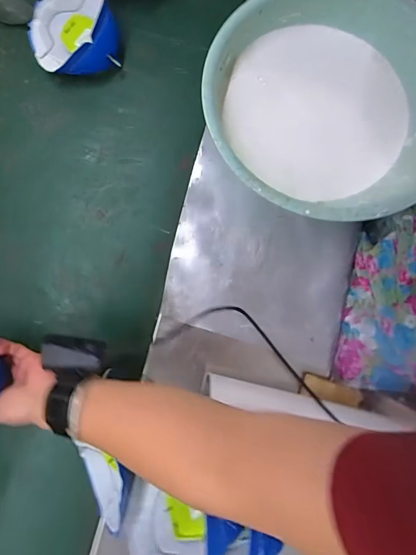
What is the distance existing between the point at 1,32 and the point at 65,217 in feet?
1.154

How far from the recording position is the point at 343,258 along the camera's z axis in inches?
22.70

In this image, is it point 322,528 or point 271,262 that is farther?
point 271,262

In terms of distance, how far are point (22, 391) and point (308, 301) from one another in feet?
1.285

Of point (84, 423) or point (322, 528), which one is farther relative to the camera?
point (84, 423)

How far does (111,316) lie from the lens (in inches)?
23.21

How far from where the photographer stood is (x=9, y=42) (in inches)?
19.75

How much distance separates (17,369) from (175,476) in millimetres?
264

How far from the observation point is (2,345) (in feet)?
1.571

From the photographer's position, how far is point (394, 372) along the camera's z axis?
56.9 centimetres

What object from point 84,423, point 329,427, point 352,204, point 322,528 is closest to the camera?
point 322,528

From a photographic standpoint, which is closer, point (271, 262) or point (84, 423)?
point (84, 423)

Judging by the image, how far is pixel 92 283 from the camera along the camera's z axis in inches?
22.75

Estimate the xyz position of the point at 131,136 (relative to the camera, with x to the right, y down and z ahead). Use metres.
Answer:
(-0.124, -0.232, 0.556)

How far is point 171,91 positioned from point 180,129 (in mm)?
71

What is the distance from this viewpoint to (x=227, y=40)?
0.427 metres

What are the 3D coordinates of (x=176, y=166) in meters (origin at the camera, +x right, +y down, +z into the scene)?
(-0.051, -0.180, 0.565)

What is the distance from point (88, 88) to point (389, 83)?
1.463 ft

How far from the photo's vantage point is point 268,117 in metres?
0.529

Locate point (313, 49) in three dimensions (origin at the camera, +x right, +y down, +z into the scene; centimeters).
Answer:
(15.2, -32.9, 50.1)

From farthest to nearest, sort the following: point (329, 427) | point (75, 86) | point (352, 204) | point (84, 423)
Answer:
1. point (75, 86)
2. point (352, 204)
3. point (84, 423)
4. point (329, 427)

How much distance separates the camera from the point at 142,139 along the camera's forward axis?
1.833ft

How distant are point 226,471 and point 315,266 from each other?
31.7 cm
